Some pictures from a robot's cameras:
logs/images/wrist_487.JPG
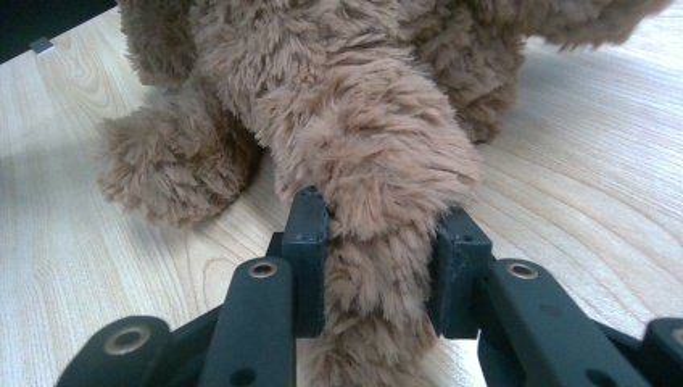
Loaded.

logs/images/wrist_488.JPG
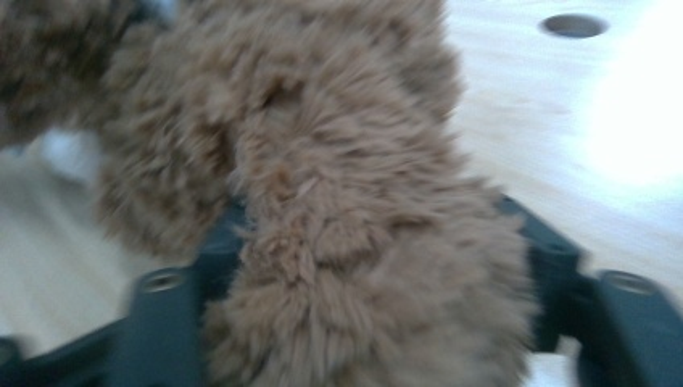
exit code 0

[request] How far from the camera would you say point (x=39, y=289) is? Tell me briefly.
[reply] Relative to the camera, point (x=39, y=289) sits at a depth of 191 millimetres.
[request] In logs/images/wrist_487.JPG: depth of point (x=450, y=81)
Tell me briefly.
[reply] The camera sees point (x=450, y=81) at a depth of 148 millimetres.
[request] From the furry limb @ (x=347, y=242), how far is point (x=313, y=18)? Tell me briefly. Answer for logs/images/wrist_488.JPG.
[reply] The straight-line distance between the furry limb @ (x=347, y=242) and point (x=313, y=18) is 65 millimetres.
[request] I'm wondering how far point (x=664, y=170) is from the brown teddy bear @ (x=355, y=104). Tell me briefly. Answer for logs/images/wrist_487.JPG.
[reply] Going straight from the brown teddy bear @ (x=355, y=104) to point (x=664, y=170) covers 138 millimetres.
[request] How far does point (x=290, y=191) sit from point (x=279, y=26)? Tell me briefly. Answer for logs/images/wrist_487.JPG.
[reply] The Euclidean distance from point (x=279, y=26) to point (x=290, y=191) measures 53 millimetres.
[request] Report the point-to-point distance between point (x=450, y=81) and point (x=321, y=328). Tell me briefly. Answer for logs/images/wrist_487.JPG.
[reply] distance from point (x=450, y=81) to point (x=321, y=328) is roughly 117 millimetres
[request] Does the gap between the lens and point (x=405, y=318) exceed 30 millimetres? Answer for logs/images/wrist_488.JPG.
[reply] Yes.
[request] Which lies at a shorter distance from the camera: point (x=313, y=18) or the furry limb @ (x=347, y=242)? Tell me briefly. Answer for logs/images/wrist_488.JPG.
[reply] Between point (x=313, y=18) and the furry limb @ (x=347, y=242), the lens is nearest to the furry limb @ (x=347, y=242).
